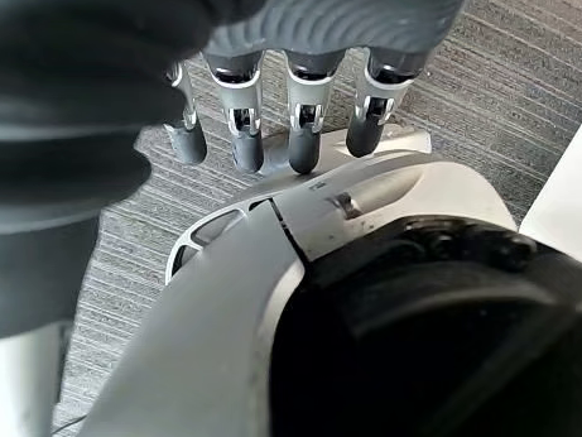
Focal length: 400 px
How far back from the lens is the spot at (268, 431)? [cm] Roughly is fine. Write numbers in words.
seven centimetres
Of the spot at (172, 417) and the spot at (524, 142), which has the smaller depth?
the spot at (172, 417)
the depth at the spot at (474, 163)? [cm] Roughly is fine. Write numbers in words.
sixty-one centimetres
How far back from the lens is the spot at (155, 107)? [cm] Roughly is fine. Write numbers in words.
six centimetres
